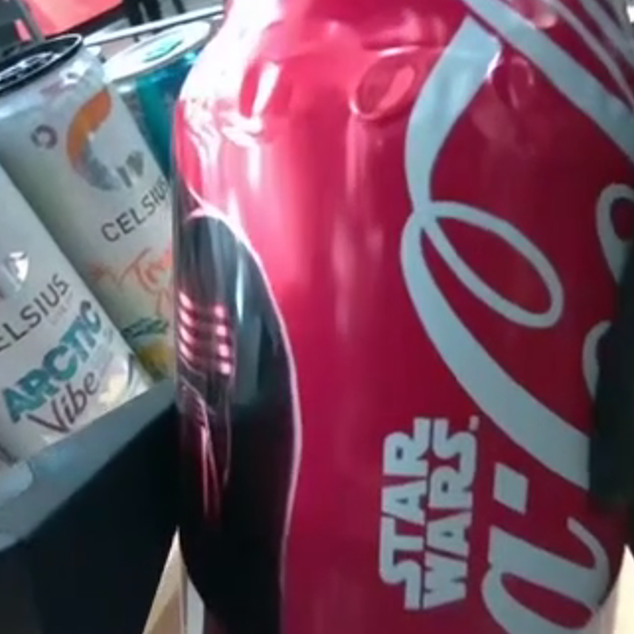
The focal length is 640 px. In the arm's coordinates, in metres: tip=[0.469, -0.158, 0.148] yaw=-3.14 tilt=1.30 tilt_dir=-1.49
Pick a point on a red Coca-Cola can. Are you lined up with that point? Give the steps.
Red Coca-Cola can: at (419, 109)
Where the gripper would land if lowered vertically: (394, 407)
Error right in the image ≈ 0.014 m
Error up in the image ≈ -0.014 m (measured parallel to the ground, though from here the point appears above the landing spot)
Image right, in the arm's axes = (cos(yaw), sin(yaw)) = (cos(-3.14), sin(-3.14)) = (-1.000, -0.002)
Image up, in the arm's axes = (-sin(yaw), cos(yaw)) = (0.002, -1.000)
Move = error right · image right + error up · image up = 0.014 · (-1.000, -0.002) + (-0.014) · (0.002, -1.000) = (-0.014, 0.014) m
Goal = tip + move = (0.469, -0.158) + (-0.014, 0.014) = (0.455, -0.144) m
Distance to move = √((-0.014)² + 0.014²) = 0.01980 m
Lined up (within 0.02 m)? 0.01980 < 0.02, so yes
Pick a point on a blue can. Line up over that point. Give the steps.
Blue can: at (147, 70)
Where the gripper would land if lowered vertically: (394, 407)
Error right in the image ≈ -0.080 m
Error up in the image ≈ 0.177 m
Image right, in the arm's axes = (cos(yaw), sin(yaw)) = (cos(-3.14), sin(-3.14)) = (-1.000, -0.002)
Image up, in the arm's axes = (-sin(yaw), cos(yaw)) = (0.002, -1.000)
Move = error right · image right + error up · image up = -0.080 · (-1.000, -0.002) + 0.177 · (0.002, -1.000) = (0.080, -0.177) m
Goal = tip + move = (0.469, -0.158) + (0.080, -0.177) = (0.549, -0.335) m
Distance to move = √(0.080² + (-0.177)²) = 0.194 m
Lined up to begin with (within 0.02 m)? 0.194 ≥ 0.02, so no
